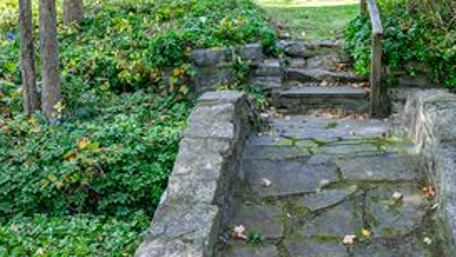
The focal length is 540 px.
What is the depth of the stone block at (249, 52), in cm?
674.2
